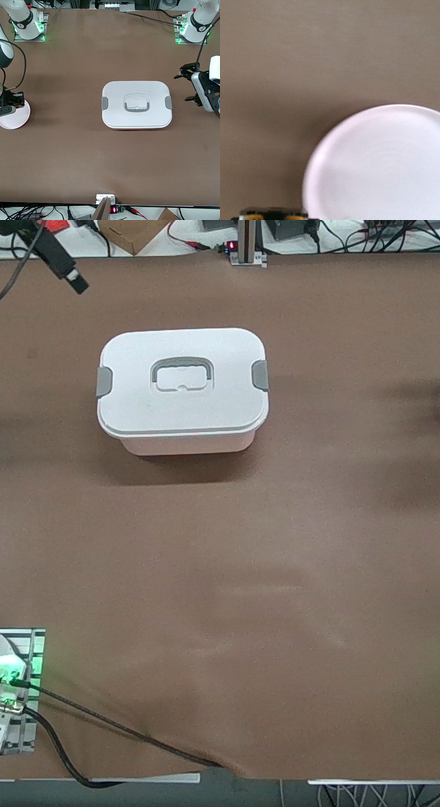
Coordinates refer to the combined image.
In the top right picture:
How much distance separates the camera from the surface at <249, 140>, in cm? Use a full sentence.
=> The range from the camera to the surface at <249, 140> is 33.8 centimeters.
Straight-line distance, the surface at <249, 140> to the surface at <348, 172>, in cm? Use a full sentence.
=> The estimated distance from the surface at <348, 172> to the surface at <249, 140> is 11.1 centimeters.
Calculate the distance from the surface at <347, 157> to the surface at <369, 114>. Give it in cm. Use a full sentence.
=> Taking depth into account, the surface at <347, 157> and the surface at <369, 114> are 5.1 centimeters apart.
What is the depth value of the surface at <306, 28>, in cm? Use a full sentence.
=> Relative to the camera, the surface at <306, 28> sits at a depth of 32.5 centimeters.
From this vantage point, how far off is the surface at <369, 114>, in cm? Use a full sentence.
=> The camera sees the surface at <369, 114> at a depth of 32.7 centimeters.
